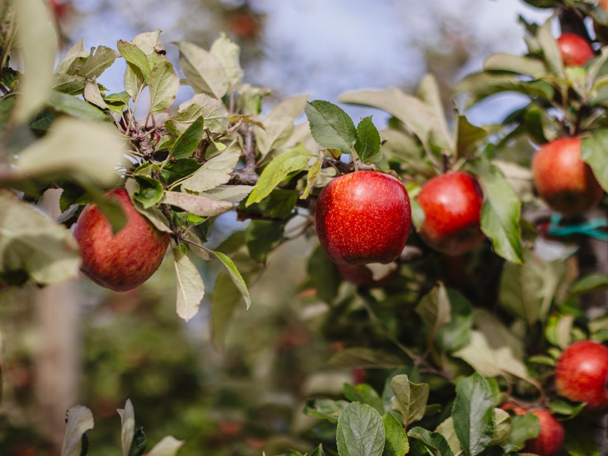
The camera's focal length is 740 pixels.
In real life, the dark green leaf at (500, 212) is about 9.8 centimetres long.
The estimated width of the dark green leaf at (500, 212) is 3.7 centimetres.
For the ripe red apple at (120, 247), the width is 6.9 centimetres.
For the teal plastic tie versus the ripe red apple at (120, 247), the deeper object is the teal plastic tie.
